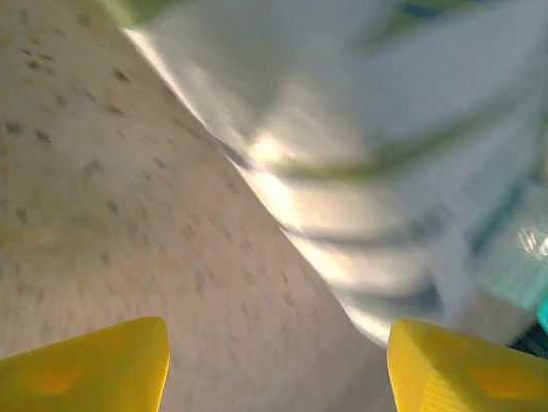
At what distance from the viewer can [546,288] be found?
1.493ft

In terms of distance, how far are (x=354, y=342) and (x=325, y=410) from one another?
0.083 m

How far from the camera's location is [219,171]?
0.106 metres

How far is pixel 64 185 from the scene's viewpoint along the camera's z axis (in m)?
0.086

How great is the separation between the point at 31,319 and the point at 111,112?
0.199 feet

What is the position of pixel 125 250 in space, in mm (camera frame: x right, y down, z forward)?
(-39, 12, 105)

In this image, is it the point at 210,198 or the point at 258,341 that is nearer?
the point at 210,198

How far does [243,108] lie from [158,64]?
19 mm

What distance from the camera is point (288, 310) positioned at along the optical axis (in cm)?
17.1

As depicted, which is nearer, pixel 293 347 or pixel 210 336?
pixel 210 336

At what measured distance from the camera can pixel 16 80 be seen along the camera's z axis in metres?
0.069

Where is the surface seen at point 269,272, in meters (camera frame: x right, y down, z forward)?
(-0.002, 0.024, 0.146)

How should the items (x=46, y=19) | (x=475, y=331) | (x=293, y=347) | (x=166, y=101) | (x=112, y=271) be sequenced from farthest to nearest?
(x=475, y=331)
(x=293, y=347)
(x=112, y=271)
(x=166, y=101)
(x=46, y=19)

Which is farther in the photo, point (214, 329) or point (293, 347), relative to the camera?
point (293, 347)

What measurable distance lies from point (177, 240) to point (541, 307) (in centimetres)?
53.1

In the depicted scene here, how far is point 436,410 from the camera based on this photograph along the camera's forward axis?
68 mm

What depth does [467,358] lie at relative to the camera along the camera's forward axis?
7.1cm

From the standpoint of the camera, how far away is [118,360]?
7.0 centimetres

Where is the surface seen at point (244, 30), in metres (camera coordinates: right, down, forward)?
(-0.006, -0.035, 0.077)

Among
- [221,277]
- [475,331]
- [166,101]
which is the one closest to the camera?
[166,101]

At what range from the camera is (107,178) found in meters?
0.090

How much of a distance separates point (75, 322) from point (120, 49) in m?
0.077

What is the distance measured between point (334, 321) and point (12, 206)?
159mm
